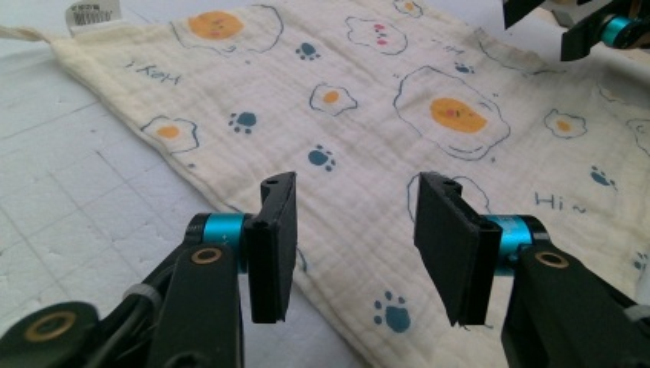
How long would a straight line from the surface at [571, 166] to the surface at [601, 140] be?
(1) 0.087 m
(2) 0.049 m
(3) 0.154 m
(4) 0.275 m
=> (2) 0.049 m
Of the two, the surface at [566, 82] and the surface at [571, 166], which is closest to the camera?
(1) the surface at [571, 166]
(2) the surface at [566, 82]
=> (1) the surface at [571, 166]
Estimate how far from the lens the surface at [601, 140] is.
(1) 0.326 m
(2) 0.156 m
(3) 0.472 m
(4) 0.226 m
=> (4) 0.226 m
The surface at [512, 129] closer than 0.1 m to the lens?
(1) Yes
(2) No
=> (2) No
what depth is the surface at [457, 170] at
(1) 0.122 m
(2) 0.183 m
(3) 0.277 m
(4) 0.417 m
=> (2) 0.183 m
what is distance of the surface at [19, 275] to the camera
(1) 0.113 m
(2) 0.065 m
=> (1) 0.113 m
